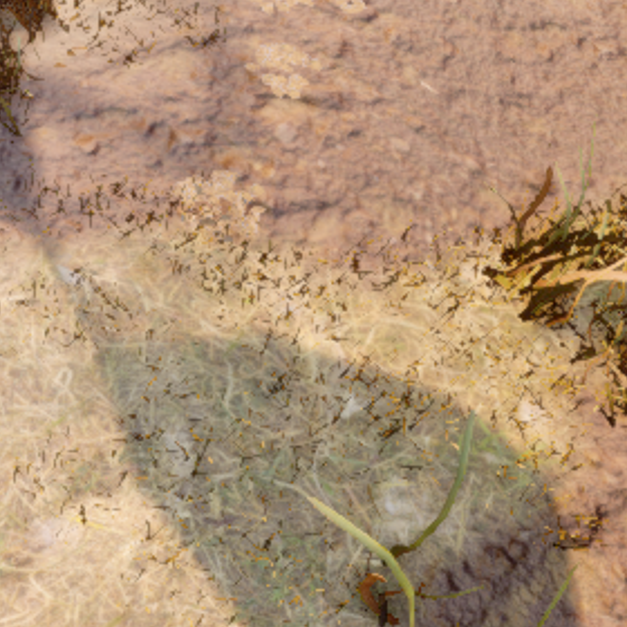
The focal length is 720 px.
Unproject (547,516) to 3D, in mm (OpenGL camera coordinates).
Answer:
(1381, -1244, -4436)

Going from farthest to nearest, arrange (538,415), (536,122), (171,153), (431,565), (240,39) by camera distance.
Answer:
(536,122), (240,39), (171,153), (538,415), (431,565)

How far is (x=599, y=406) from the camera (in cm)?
506

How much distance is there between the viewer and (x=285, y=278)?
205 inches

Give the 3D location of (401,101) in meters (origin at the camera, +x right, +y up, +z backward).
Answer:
(0.70, 1.78, -6.76)

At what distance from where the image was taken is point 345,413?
15.0 ft

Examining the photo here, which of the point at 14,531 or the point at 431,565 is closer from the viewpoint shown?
the point at 14,531

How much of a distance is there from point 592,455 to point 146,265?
127 inches

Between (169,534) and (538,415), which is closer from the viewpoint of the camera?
(169,534)

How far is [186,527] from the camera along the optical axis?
369 cm

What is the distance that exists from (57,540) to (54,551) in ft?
0.21

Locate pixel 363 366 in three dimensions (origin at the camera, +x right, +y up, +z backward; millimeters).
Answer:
(295, -360, -4687)

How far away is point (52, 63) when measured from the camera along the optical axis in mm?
5989

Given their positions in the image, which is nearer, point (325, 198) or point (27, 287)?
point (27, 287)

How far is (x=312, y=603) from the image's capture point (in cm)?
370

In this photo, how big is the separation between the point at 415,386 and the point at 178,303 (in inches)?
66.0

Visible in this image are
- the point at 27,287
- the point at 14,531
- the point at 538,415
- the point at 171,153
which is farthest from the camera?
the point at 171,153

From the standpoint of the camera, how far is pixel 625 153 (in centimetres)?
745

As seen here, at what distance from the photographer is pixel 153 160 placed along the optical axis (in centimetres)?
561

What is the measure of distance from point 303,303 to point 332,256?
586 millimetres

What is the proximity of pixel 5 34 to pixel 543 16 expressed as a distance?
5.50 metres

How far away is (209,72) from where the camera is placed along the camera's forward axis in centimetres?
641

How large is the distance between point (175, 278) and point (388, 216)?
1.84m
